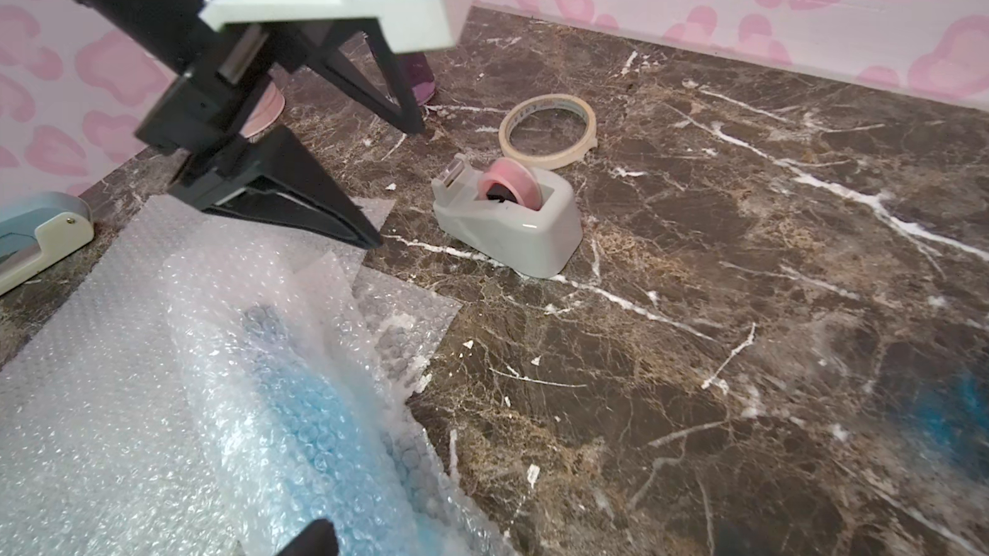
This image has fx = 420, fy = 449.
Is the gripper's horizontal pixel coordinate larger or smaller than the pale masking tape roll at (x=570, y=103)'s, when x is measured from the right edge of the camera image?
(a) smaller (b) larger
b
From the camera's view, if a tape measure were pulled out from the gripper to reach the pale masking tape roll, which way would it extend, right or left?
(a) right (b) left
a
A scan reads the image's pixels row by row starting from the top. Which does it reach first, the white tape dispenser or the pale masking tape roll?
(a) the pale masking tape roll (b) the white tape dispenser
a
